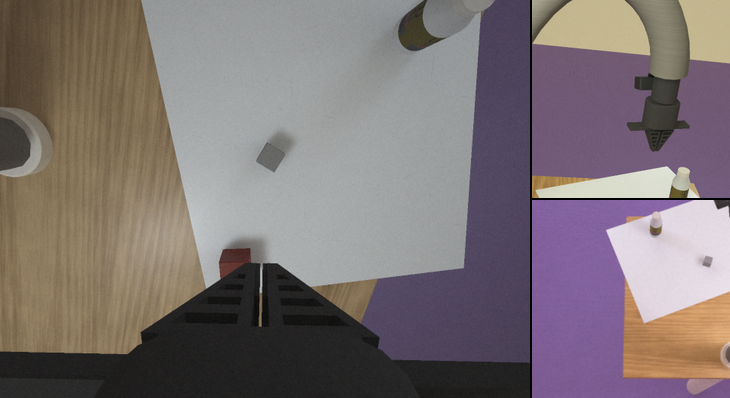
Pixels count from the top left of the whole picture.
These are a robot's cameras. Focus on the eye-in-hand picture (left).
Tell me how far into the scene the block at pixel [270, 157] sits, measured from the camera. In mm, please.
344
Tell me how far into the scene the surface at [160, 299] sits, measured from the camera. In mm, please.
434
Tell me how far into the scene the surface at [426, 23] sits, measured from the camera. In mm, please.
268
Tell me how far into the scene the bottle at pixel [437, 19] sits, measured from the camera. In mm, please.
257
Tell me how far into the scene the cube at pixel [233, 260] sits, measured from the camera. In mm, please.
373
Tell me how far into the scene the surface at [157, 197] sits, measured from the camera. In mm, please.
387
